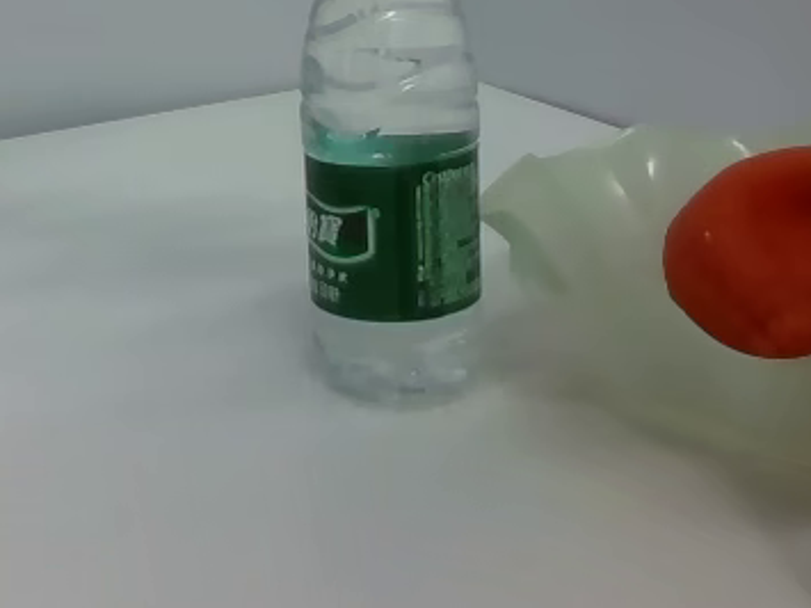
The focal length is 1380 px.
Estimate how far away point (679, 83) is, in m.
0.731
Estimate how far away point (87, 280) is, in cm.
60.4
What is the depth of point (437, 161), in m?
0.442
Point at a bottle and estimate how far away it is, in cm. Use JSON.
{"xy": [391, 108], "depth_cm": 43.7}
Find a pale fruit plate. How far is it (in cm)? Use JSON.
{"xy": [583, 216], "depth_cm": 53.4}
